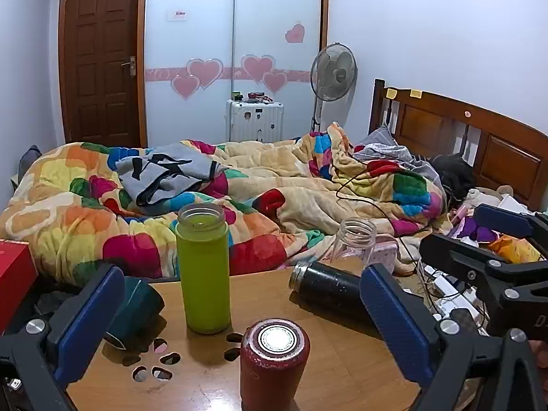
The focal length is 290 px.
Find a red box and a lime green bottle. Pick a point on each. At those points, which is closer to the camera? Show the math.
Red box: pixel (7, 277), depth ≈ 39.9 cm
Lime green bottle: pixel (200, 227), depth ≈ 30.0 cm
Depths: 30.0 < 39.9
Answer: lime green bottle
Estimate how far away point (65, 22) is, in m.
2.039
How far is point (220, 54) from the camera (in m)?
2.070
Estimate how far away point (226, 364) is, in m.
0.312
